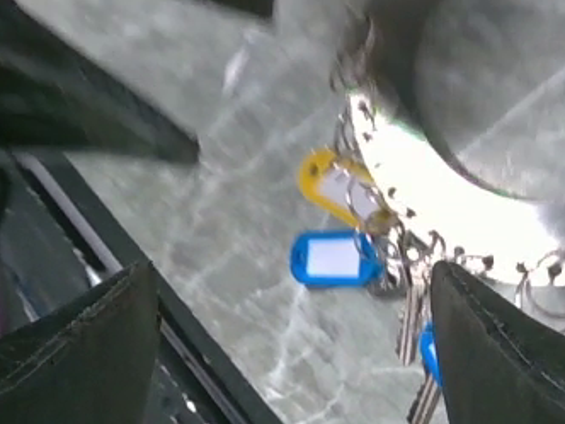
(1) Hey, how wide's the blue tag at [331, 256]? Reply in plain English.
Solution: The real width of the blue tag at [331, 256] is roughly 2.2 cm.
